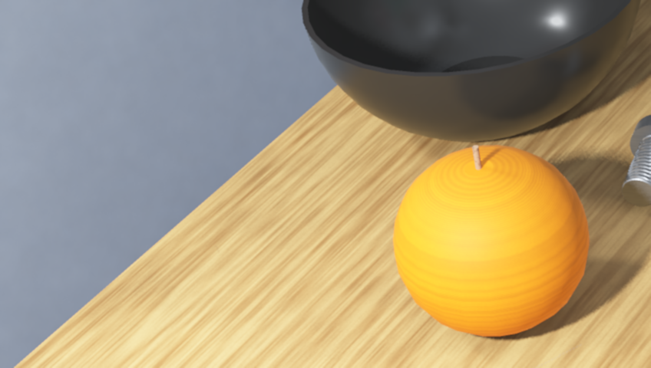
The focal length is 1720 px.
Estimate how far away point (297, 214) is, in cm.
80.6
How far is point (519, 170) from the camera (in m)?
0.678
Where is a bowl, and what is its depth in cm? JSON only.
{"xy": [467, 47], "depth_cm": 88.7}
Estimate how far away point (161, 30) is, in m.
1.285
